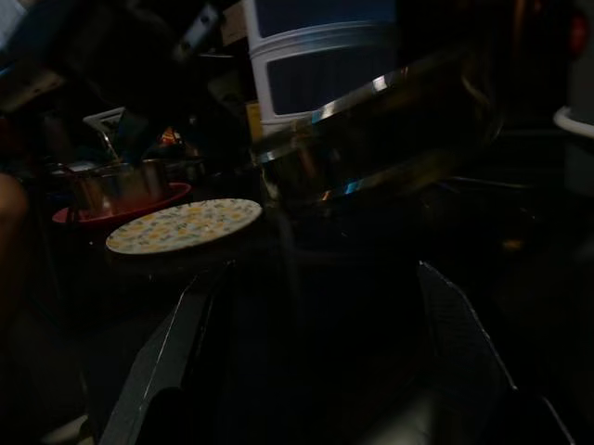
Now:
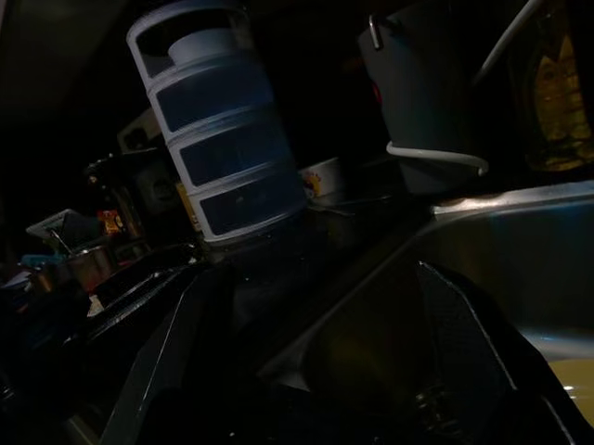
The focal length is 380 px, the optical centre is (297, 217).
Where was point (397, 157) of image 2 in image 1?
out of view
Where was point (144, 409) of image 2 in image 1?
on the gripper
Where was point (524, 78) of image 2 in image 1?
out of view
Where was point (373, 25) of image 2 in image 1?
out of view
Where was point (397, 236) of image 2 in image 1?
out of view
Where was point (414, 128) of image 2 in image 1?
out of view
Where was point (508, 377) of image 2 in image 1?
on the gripper
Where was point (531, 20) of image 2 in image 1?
out of view
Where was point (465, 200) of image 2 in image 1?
out of view
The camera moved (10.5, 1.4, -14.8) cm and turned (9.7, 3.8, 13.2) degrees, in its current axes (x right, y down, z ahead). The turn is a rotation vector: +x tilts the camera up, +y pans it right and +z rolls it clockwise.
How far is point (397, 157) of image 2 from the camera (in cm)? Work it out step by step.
Same point in image 1: out of view, so can't triangulate
Depth by eye ≈ 51.9 cm
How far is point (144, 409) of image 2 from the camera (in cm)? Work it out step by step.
Same point in image 1: it moves with the camera, so can't triangulate
Depth by eye ≈ 6.2 cm
